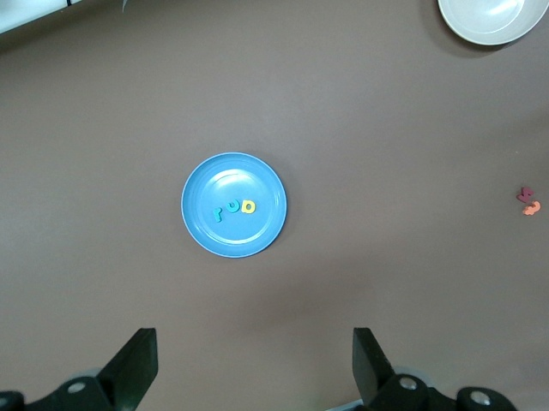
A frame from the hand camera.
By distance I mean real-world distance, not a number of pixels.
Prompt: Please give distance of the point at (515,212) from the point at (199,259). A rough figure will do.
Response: approximately 0.62 m

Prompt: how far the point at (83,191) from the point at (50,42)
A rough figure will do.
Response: approximately 0.29 m

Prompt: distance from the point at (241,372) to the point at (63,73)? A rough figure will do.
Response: approximately 0.69 m

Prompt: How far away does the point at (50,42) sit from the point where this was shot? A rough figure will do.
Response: approximately 0.63 m

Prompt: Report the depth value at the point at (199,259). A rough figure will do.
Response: approximately 0.66 m

